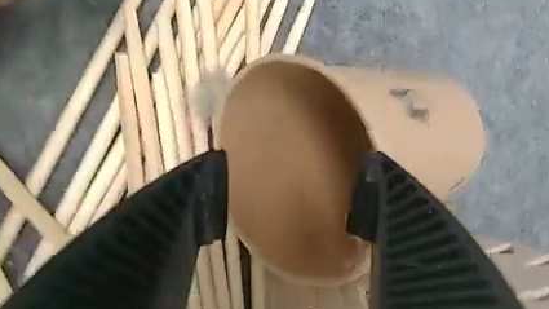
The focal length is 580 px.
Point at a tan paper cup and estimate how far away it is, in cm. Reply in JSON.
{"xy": [301, 120], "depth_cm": 22.0}
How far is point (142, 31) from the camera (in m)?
0.212
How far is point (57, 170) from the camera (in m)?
0.196
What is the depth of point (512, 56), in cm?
32.4
